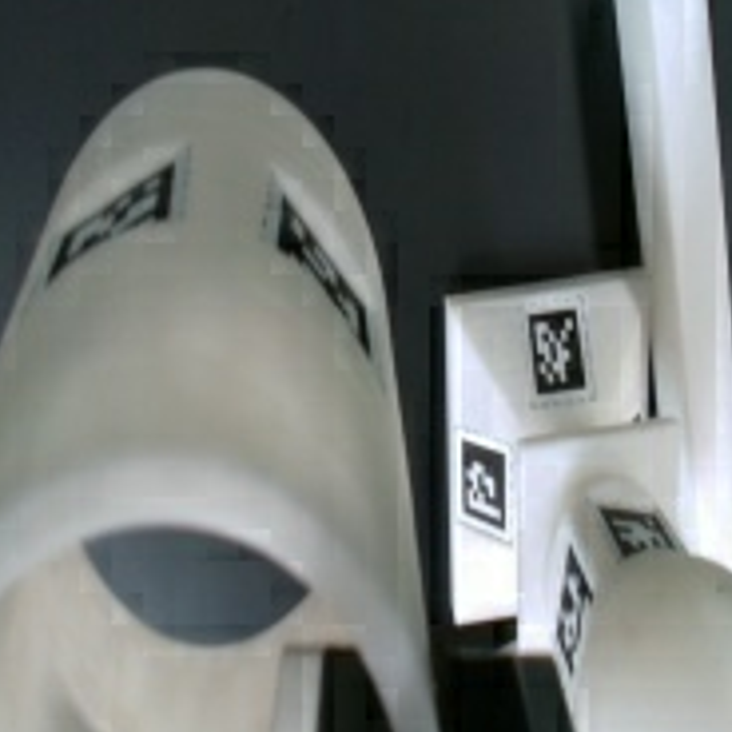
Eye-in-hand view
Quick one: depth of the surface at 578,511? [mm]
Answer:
about 211 mm
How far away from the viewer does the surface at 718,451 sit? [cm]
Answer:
about 25.6 cm
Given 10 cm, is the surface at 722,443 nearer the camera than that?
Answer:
no
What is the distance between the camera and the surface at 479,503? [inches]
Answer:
about 10.7 in
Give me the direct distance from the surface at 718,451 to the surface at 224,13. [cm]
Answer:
about 22.1 cm
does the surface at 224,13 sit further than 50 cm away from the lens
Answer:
no
